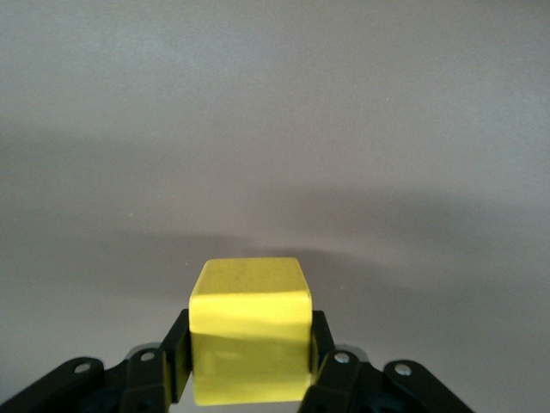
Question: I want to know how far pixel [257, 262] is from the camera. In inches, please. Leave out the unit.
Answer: 7

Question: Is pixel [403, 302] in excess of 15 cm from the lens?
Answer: yes

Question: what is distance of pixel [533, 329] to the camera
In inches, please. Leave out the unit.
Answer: 10

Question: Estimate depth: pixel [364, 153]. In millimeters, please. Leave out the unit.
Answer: 219

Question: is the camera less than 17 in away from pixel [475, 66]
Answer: yes

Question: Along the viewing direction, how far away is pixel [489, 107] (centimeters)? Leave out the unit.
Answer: 21

